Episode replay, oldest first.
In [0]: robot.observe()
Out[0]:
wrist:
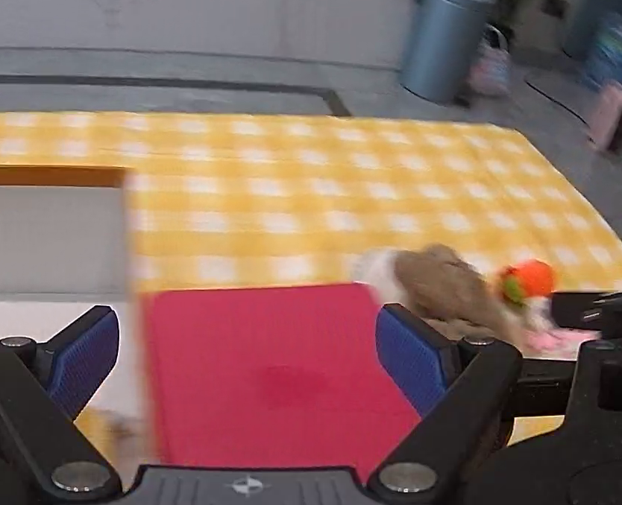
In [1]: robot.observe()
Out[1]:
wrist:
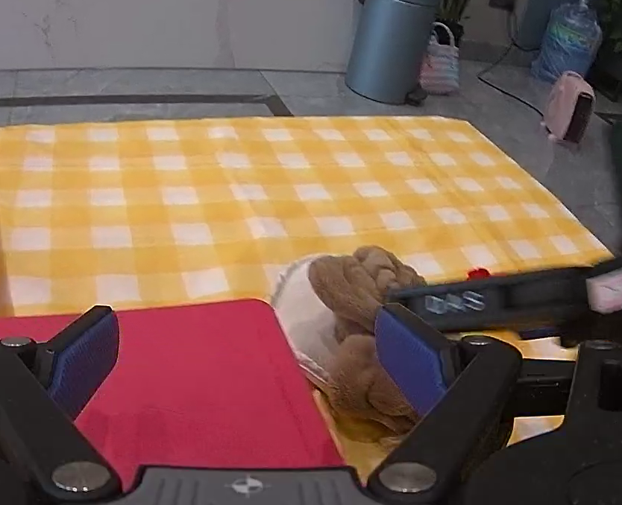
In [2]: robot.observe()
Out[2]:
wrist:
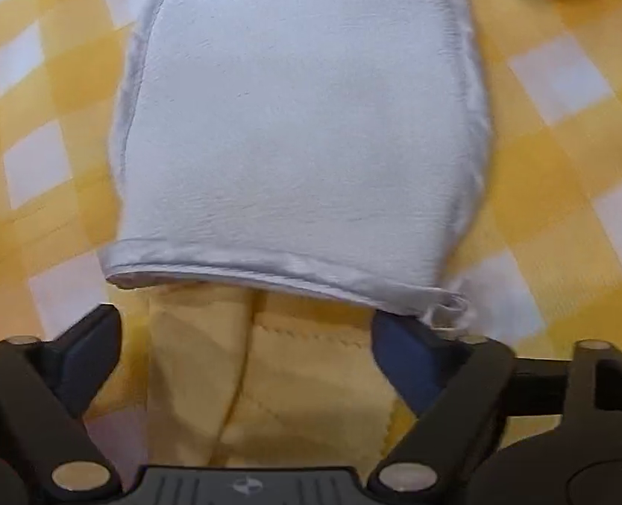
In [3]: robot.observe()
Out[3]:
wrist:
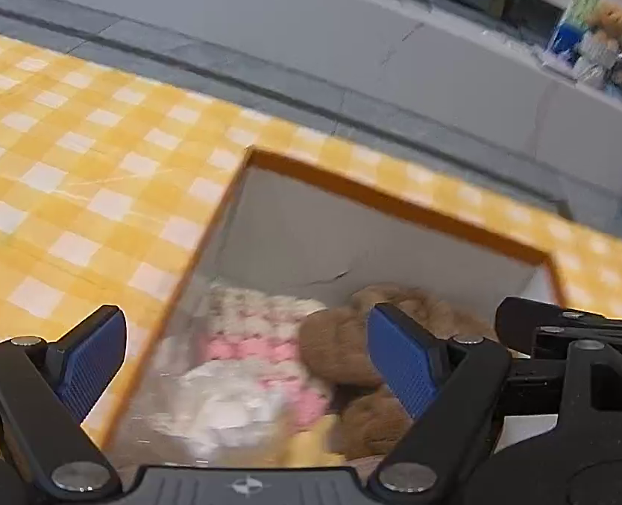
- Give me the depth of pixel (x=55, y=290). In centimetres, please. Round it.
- 36 centimeters
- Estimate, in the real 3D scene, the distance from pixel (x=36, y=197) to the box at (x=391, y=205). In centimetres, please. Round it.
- 28 centimeters
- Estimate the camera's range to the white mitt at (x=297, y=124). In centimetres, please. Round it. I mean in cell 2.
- 17 centimeters
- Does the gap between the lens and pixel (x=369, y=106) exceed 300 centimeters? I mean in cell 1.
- no
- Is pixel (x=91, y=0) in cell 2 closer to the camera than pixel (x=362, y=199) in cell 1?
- yes
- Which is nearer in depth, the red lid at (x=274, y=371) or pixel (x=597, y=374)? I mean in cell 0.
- pixel (x=597, y=374)
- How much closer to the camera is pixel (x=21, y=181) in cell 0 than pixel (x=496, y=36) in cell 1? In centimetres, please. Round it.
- 210 centimeters
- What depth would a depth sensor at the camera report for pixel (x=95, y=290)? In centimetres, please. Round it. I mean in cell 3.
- 37 centimeters
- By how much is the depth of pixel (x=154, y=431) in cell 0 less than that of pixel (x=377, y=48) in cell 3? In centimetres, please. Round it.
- 145 centimeters
